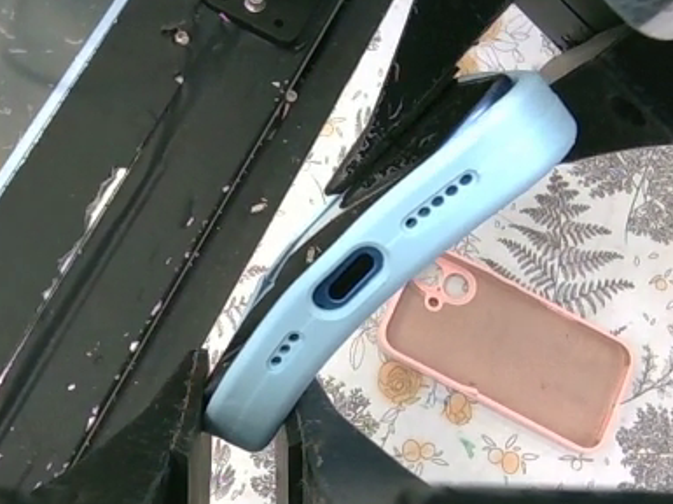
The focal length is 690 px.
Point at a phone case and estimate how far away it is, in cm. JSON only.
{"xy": [462, 326], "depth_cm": 42.1}
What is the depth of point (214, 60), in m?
0.448
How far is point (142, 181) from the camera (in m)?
0.430
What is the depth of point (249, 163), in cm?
44.0
